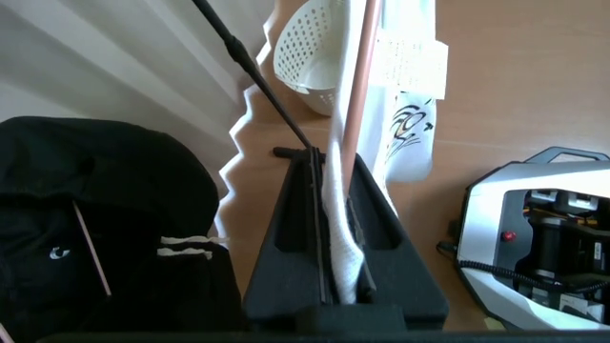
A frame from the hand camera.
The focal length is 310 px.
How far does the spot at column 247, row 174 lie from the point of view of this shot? 1.45 m
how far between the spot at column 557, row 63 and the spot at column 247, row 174 1.36 m
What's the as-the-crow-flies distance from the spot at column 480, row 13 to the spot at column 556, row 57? 0.35 m
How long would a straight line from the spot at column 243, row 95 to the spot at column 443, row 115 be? 0.88 m
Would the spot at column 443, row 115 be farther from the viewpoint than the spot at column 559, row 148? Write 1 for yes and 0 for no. 1
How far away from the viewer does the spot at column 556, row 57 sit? 1.19 m
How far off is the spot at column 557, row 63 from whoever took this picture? 1.19 m
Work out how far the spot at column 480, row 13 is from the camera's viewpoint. 1.32 m
